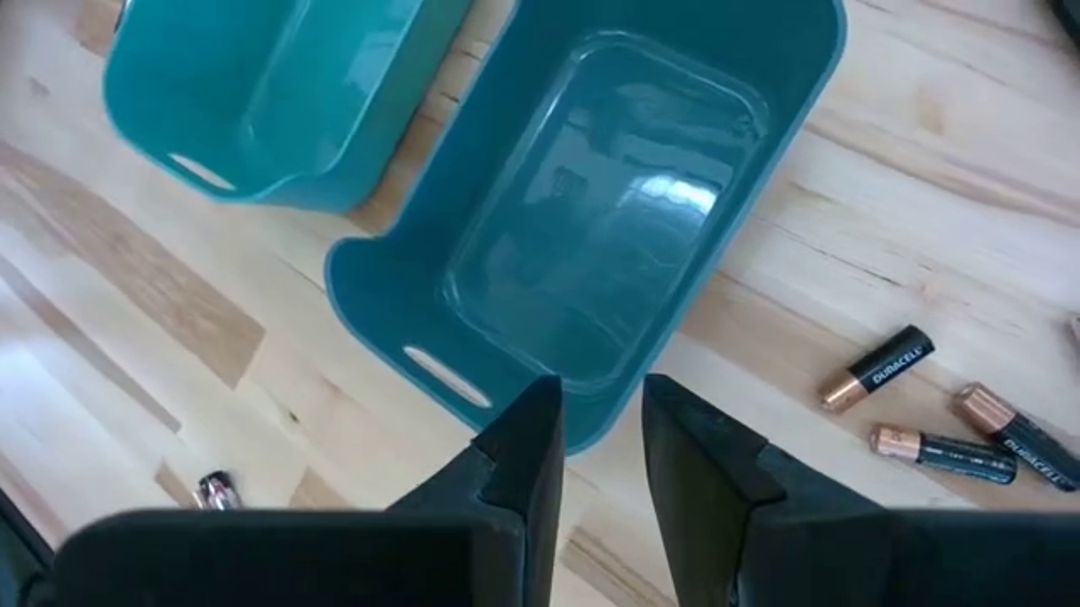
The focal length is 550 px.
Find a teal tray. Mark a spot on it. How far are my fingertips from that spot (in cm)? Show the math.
Where the fingertips would meet: at (598, 401), depth ≈ 10.9 cm
Teal tray: at (264, 90), depth ≈ 35.6 cm
Ahead = object depth - fingertip depth = 35.6 - 10.9 = 24.7 cm
Right of the fingertips ≈ -19.5 cm
Down from the fingertips ≈ -16.1 cm
Total distance = √(ahead² + right² + down²) = √(24.7² + (-19.5)² + (-16.1)²) = 35.3 cm
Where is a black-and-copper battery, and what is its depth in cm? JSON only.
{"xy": [966, 457], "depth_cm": 21.5}
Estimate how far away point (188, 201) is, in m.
0.378
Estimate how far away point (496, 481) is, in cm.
6.4
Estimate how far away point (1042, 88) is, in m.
0.227
